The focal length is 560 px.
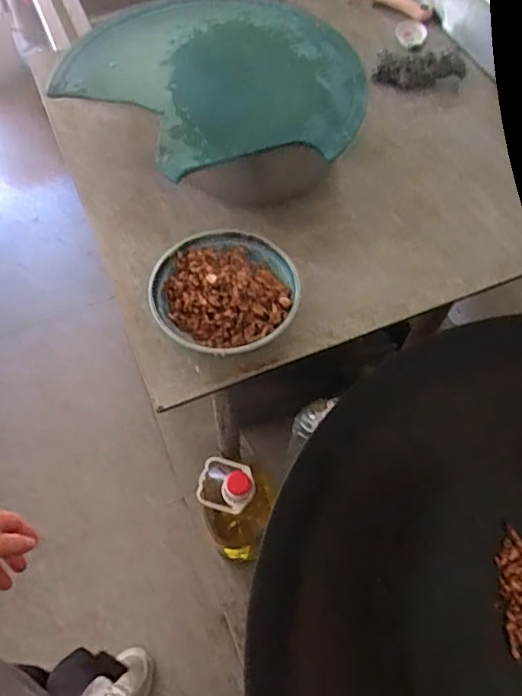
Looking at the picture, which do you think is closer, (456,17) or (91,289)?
(456,17)

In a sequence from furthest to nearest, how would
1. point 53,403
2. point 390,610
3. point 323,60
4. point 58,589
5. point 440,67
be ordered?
point 53,403 → point 58,589 → point 440,67 → point 323,60 → point 390,610

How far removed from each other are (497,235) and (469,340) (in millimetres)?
175

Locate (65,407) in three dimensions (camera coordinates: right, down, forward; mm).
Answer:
(-499, 151, 1428)

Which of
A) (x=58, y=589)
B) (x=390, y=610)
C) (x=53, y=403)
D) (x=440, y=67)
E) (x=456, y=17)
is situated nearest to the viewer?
(x=390, y=610)

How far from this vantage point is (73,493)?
1304mm

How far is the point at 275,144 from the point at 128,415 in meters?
0.983

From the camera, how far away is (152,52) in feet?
2.021

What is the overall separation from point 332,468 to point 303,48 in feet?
1.482

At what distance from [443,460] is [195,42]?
535mm

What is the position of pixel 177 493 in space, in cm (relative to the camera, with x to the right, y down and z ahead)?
(-19.0, 33.1, 127.5)

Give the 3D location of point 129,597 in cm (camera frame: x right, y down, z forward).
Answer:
(-27.8, 52.9, 118.4)

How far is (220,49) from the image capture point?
2.057 ft

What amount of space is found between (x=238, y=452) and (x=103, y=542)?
1.156 feet

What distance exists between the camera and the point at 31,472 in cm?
136.7

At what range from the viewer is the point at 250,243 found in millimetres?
587

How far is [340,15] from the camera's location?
34.63 inches

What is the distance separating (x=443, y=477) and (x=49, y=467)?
41.93 inches

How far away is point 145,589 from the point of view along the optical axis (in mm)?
1193

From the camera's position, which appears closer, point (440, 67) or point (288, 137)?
point (288, 137)

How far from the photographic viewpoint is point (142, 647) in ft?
3.773

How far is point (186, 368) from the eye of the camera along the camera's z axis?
0.566 m

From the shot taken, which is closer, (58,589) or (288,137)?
(288,137)
